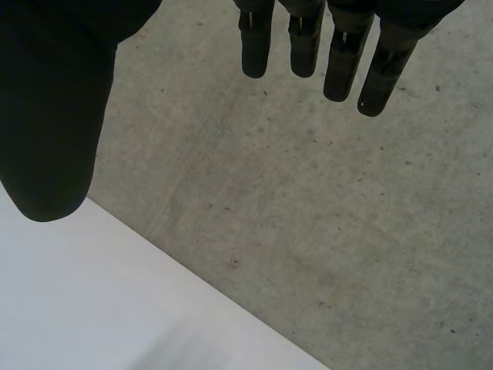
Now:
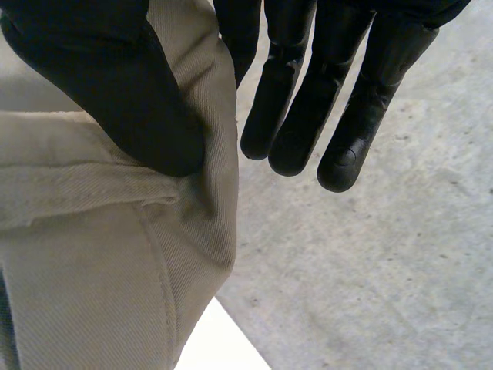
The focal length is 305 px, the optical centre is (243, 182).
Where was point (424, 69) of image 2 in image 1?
out of view
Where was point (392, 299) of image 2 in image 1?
[370, 218]
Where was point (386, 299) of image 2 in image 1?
[365, 220]
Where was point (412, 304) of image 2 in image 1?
[390, 217]
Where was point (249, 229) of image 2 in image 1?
[211, 189]
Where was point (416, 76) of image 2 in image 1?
out of view
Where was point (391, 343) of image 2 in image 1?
[379, 261]
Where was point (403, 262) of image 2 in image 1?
[373, 179]
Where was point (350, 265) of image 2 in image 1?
[323, 197]
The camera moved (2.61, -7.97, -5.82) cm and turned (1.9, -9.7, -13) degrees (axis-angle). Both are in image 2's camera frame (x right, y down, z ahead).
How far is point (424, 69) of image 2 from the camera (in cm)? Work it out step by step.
Match in image 1: out of view, so can't triangulate
Depth by eye ≈ 62.5 cm
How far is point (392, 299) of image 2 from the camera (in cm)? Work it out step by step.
Match in image 1: (370, 218)
Lens distortion: small
Corrected for the turn = (370, 218) rotated by (-1.9, 9.7, 13) degrees = (422, 268)
Parallax in y = 268 - 299 = -31 px
Pixels from centre = 268 - 182 = 86 px
Depth = (focal length * move down - pixels from centre * move ahead) / parallax = (305 * (-7.97) - 86 * (-5.82)) / (-31) = (-2430.85 - (-500.52)) / (-31) = -1930.33 / (-31) = 62.3 cm
